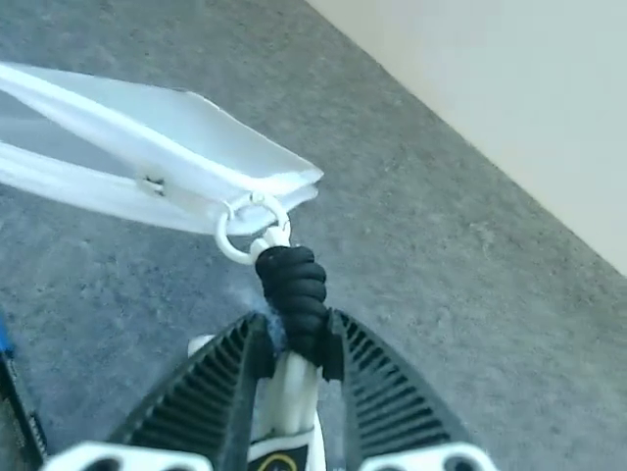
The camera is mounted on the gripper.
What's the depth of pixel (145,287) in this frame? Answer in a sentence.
The z-distance from the camera to pixel (145,287) is 26.1 cm.
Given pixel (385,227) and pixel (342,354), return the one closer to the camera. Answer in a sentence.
Between pixel (342,354) and pixel (385,227), the nearer to the camera turns out to be pixel (342,354).
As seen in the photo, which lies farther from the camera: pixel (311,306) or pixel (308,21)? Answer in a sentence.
Between pixel (311,306) and pixel (308,21), the object deeper in the scene is pixel (308,21).
